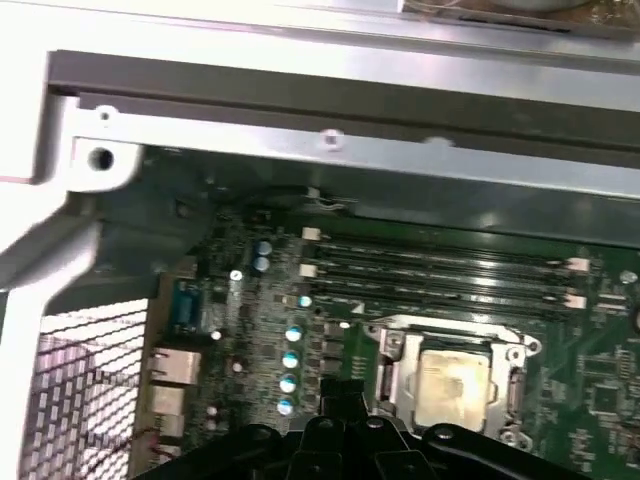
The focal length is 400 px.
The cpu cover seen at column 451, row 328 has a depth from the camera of 22.7 cm.
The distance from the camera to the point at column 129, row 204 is 11.4 cm.
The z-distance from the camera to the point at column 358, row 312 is 23.1 cm.
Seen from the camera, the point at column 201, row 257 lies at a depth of 23.2 cm.
